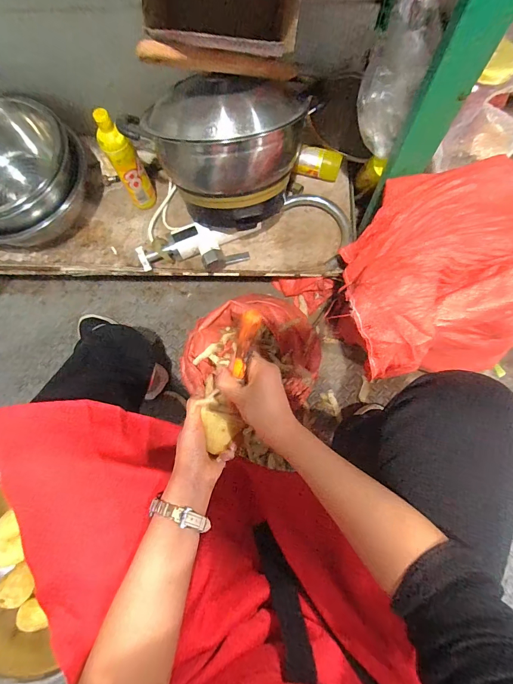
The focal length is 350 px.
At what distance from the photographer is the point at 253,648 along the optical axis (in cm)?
37.3

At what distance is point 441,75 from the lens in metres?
0.445

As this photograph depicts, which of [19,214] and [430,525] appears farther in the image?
[19,214]

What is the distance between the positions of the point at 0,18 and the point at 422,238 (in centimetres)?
85.8

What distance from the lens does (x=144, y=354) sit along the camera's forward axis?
69.5 centimetres

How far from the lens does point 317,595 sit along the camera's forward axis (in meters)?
0.396

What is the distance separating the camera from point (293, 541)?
450mm

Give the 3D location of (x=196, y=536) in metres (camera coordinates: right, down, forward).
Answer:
(-0.067, 0.217, 0.387)

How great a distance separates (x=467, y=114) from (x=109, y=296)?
0.861 m

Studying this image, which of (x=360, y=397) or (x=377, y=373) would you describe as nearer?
(x=377, y=373)

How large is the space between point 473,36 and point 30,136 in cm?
77.9

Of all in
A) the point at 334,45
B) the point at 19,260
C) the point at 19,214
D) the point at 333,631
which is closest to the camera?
the point at 333,631

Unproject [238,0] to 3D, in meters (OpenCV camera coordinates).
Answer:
(-0.025, -0.462, 0.470)

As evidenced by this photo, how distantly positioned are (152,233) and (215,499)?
1.924 ft

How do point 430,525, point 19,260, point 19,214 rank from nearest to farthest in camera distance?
point 430,525, point 19,214, point 19,260

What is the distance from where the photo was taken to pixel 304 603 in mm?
394

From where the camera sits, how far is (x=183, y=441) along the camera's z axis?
0.421m

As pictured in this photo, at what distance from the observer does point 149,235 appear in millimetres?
786

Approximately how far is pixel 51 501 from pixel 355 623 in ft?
1.102

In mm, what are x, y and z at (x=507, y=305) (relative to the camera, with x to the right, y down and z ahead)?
(381, -56, 525)

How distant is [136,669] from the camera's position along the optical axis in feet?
1.013

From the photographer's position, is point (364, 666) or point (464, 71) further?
point (464, 71)

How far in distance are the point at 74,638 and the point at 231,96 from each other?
2.413 feet
